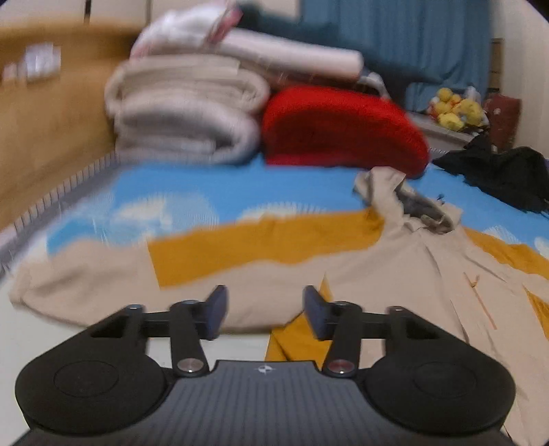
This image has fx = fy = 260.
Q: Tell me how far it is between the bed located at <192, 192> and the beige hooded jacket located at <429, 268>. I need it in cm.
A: approx. 57.1 centimetres
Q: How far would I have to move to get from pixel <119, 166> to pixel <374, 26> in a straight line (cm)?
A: approx. 189.9 centimetres
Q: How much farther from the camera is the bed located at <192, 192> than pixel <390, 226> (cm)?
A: approx. 17.4 centimetres
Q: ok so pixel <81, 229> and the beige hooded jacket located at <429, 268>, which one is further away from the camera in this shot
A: pixel <81, 229>
